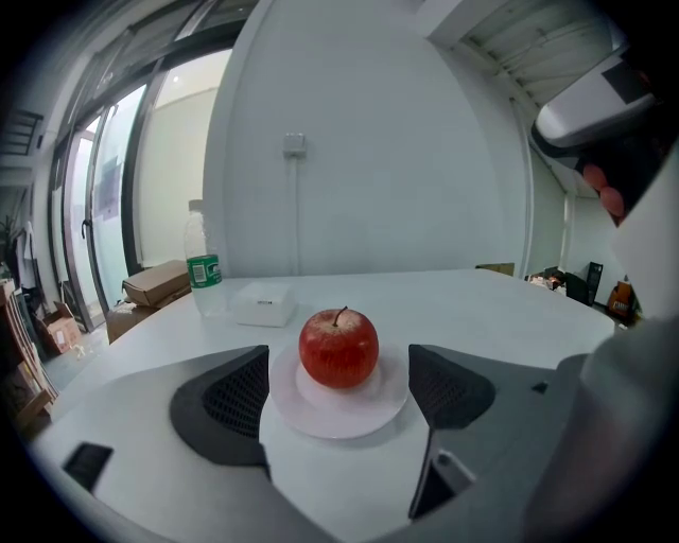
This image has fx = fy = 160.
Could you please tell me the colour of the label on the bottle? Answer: Mostly green
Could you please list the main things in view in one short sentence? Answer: A red apple on a plate, a plastic bottle, a small white box and some cardboard boxes are in view, along with the gripper's jaws.
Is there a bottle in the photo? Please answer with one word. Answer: Yes
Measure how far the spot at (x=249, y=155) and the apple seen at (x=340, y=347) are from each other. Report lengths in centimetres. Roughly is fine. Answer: About 72 centimetres apart.
